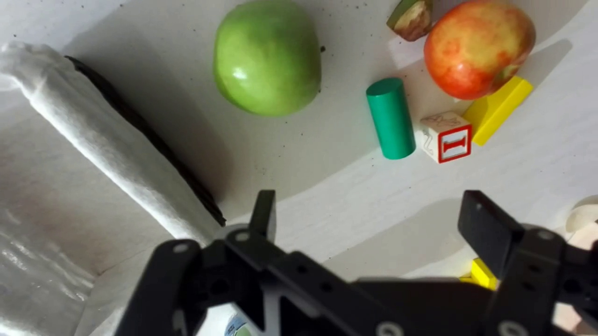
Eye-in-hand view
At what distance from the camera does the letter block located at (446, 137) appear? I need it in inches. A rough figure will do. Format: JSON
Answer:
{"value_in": 11}
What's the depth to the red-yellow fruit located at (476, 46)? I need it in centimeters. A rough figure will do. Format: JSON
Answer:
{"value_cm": 21}
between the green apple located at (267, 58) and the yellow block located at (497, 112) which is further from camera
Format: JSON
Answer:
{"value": "yellow block"}
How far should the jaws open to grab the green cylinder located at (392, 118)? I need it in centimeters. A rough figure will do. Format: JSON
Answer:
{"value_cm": 3}
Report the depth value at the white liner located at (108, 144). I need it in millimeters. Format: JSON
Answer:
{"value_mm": 177}
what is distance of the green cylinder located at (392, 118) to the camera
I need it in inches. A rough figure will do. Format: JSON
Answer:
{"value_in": 10}
